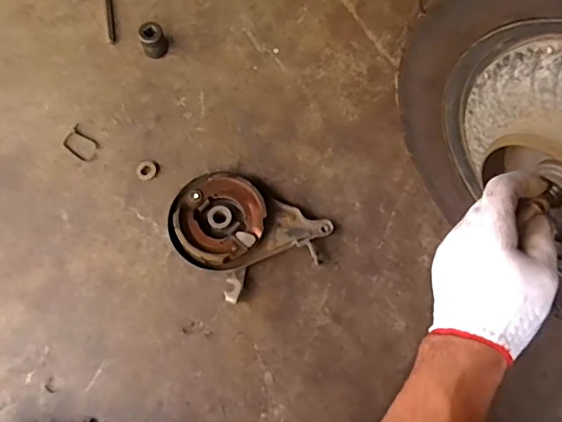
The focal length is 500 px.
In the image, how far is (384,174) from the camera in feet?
2.095

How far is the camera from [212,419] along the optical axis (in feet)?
1.781

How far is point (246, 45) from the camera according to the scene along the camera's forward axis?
0.702m

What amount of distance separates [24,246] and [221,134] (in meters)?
0.275

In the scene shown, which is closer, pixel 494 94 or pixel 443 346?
pixel 443 346

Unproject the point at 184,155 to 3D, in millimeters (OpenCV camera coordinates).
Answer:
(-124, -71, 646)

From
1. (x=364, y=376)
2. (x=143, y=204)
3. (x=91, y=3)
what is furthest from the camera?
(x=91, y=3)

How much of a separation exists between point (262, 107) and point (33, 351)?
1.320 feet

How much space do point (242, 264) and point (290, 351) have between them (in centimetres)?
11.3

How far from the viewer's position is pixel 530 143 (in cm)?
38.5

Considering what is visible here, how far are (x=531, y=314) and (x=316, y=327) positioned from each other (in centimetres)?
27.2

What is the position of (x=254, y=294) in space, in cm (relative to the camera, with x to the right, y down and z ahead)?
(-3.0, 9.8, 58.7)

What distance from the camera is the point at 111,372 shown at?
55.8 centimetres

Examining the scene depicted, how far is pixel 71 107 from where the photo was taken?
0.665 meters

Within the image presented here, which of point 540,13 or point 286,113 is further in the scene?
point 286,113

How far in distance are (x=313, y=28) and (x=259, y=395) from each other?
1.614 feet

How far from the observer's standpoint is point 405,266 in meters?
0.606

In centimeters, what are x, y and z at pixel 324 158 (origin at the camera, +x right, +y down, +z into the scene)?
(5.6, -6.7, 64.6)

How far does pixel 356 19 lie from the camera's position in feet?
2.362

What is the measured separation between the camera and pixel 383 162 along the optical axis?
2.114 ft

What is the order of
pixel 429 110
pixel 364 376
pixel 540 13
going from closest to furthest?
pixel 540 13, pixel 429 110, pixel 364 376

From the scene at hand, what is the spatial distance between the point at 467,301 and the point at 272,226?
0.933 feet

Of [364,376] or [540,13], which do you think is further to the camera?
[364,376]
